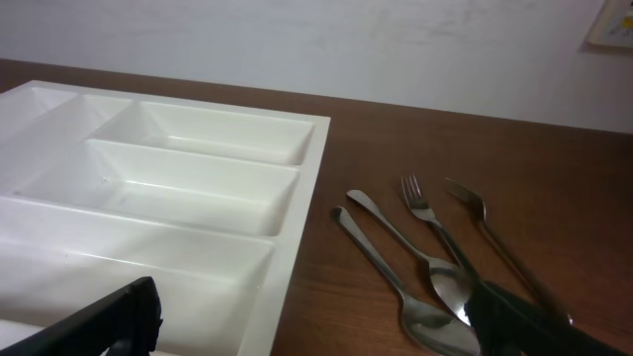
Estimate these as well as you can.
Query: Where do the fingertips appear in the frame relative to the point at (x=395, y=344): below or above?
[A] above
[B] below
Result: [A] above
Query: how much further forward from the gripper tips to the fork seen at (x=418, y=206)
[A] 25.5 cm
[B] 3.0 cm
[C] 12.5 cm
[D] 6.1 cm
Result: [A] 25.5 cm
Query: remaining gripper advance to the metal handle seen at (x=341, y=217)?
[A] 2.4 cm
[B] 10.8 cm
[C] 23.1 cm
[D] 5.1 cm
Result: [C] 23.1 cm
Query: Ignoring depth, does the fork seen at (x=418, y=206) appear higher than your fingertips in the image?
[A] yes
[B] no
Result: [A] yes
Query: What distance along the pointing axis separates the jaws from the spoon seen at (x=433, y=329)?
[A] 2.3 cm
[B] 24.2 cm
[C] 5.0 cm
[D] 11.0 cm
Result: [D] 11.0 cm
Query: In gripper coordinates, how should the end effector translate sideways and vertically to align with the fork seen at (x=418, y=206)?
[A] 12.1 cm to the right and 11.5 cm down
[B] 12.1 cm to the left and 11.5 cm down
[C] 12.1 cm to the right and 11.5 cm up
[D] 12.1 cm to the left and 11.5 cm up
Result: [A] 12.1 cm to the right and 11.5 cm down
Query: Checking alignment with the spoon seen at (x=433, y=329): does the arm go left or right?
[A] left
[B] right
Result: [B] right
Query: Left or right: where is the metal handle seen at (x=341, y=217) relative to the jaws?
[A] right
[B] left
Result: [A] right
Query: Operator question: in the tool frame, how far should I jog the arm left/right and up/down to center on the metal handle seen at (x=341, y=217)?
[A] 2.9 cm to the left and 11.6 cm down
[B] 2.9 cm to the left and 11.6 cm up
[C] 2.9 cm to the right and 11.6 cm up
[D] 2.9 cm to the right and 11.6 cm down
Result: [D] 2.9 cm to the right and 11.6 cm down
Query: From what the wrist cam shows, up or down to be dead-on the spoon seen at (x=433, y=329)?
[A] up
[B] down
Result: [B] down
